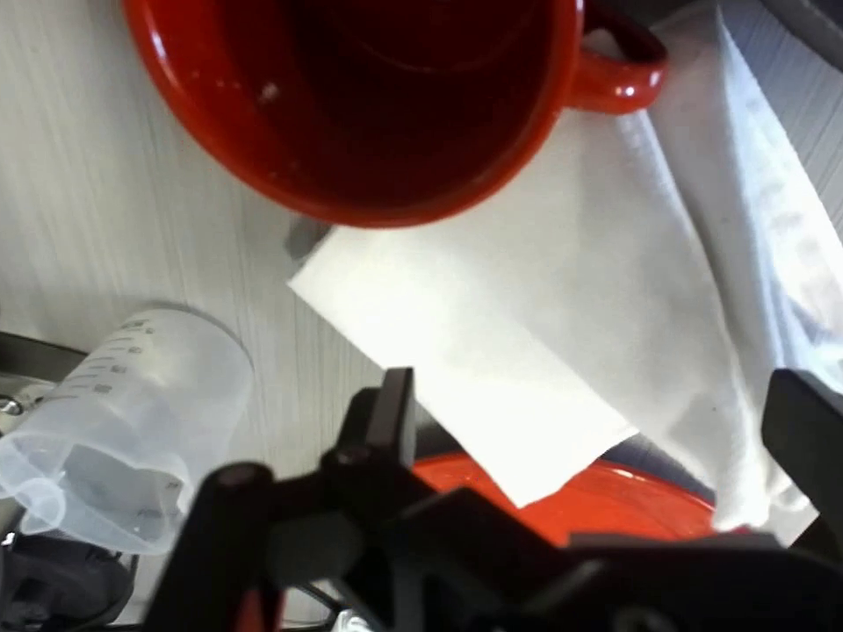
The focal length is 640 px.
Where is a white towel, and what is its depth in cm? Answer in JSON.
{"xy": [594, 310], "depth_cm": 21.9}
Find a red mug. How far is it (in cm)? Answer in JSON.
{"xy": [372, 106], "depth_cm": 18.8}
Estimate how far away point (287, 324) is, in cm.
29.1
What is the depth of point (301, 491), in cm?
11.1
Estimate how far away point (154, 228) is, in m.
0.270
